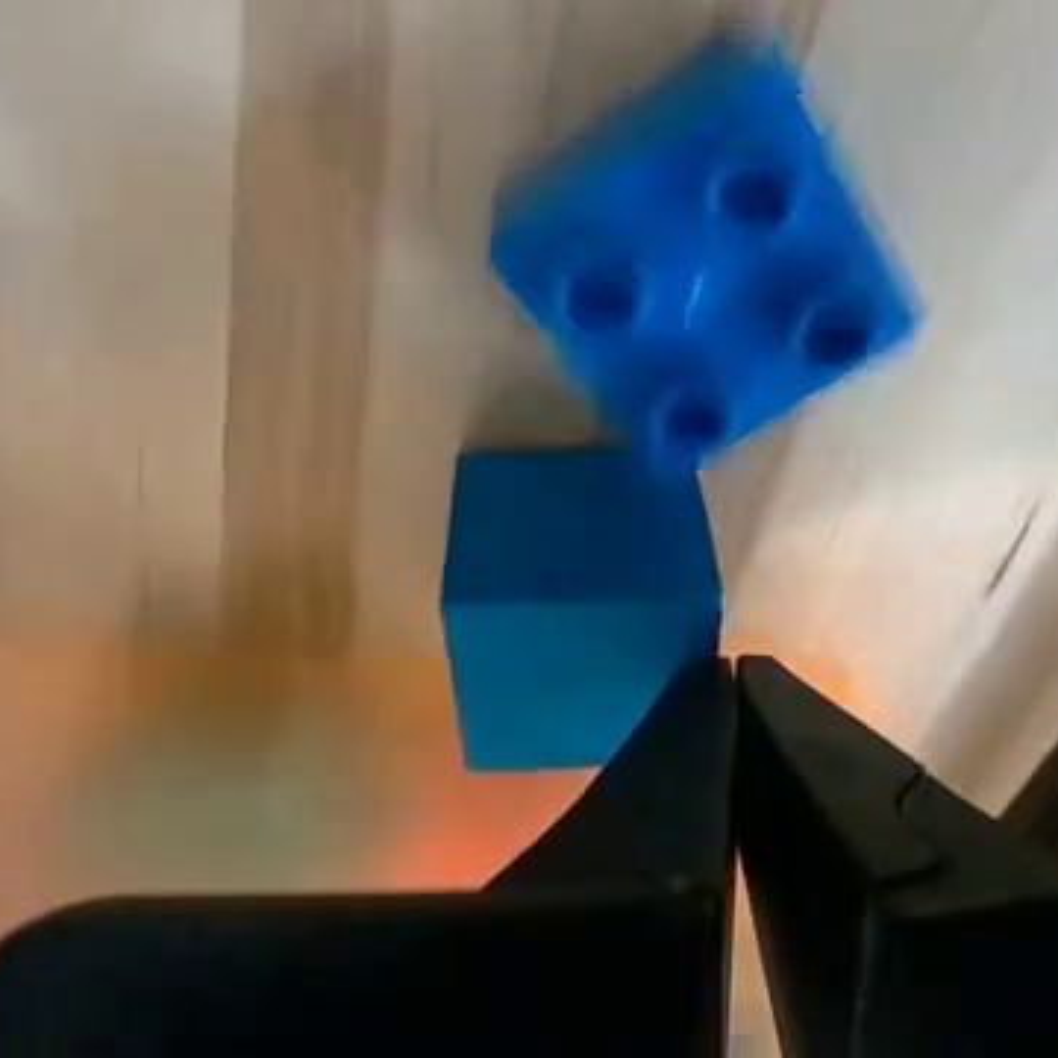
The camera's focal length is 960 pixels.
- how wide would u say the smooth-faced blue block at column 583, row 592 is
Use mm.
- 29 mm wide.
